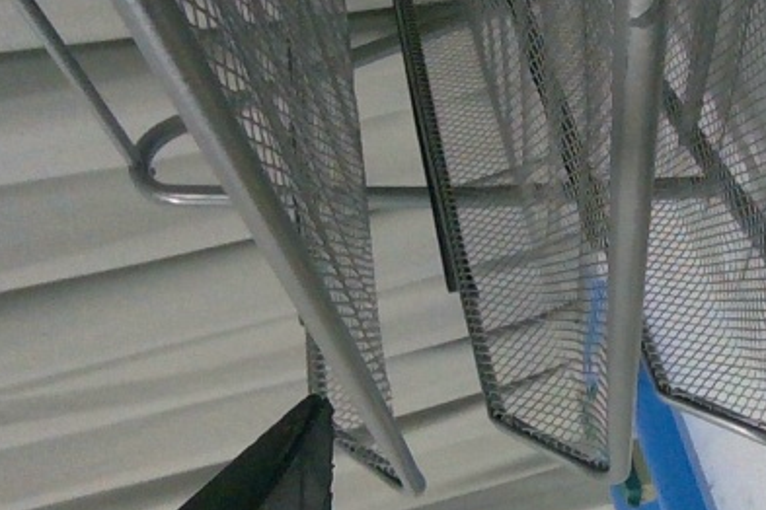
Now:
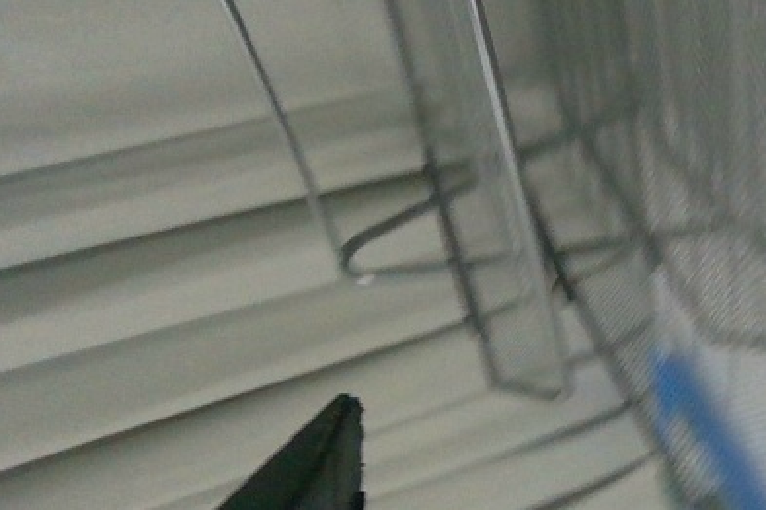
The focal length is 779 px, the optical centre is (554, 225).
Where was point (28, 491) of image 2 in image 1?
out of view
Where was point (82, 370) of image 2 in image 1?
out of view
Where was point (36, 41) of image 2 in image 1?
out of view
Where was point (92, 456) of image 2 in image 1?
out of view
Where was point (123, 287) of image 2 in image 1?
out of view
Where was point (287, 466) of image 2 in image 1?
on the gripper
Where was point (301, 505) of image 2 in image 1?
on the gripper
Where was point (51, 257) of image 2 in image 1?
out of view
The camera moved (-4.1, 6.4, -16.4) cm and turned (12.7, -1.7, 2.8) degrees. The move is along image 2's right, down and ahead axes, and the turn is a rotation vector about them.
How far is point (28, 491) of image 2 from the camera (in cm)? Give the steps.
Same point in image 1: out of view, so can't triangulate
Estimated depth ≈ 68.8 cm
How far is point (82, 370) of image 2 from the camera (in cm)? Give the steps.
Same point in image 1: out of view, so can't triangulate
Estimated depth ≈ 64.4 cm
